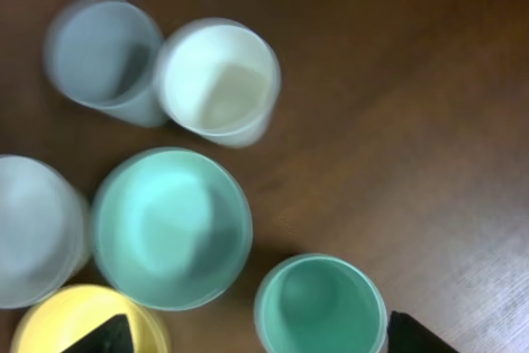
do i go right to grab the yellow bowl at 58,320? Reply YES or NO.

NO.

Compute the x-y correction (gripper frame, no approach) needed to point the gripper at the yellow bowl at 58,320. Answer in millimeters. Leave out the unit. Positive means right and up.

-162, -146

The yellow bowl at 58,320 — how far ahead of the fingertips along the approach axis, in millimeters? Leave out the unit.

161

